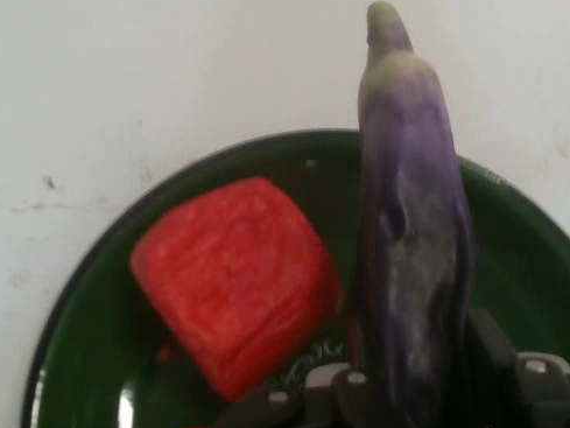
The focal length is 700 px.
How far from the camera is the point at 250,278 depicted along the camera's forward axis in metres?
0.232

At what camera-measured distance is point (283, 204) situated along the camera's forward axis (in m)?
0.242

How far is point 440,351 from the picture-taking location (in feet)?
0.528

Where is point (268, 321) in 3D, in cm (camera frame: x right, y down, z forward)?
(-0.5, 3.5, 23.1)

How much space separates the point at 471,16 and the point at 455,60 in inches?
0.89

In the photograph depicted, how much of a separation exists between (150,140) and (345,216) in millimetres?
92

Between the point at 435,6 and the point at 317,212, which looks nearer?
the point at 317,212

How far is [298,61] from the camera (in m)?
0.317

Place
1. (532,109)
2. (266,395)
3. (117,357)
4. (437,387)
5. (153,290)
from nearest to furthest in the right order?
1. (266,395)
2. (437,387)
3. (153,290)
4. (117,357)
5. (532,109)

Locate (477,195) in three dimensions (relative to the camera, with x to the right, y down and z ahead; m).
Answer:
(0.074, -0.007, 0.271)

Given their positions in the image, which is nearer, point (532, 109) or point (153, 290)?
point (153, 290)

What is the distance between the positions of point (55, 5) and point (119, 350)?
164 millimetres

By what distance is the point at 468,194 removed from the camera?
0.272m

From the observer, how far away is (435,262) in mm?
165

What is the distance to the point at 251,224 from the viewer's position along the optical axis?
23.8 cm

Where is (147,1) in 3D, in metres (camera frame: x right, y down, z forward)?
(-0.063, -0.097, 0.328)

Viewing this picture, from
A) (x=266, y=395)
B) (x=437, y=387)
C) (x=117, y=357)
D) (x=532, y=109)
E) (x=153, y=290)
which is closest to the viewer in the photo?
(x=266, y=395)

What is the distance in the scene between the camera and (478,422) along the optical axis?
0.513 ft

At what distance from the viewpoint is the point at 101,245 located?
0.267 m

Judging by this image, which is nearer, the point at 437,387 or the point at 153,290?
the point at 437,387

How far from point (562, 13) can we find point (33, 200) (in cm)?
24.5

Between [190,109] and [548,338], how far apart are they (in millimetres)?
176
